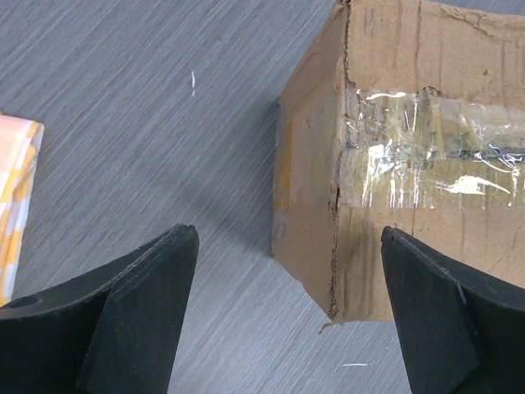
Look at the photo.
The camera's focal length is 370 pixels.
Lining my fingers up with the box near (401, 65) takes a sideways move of 5.2 cm to the right.
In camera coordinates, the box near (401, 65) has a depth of 16.7 cm.
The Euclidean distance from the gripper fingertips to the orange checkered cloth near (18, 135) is 25.1 cm.
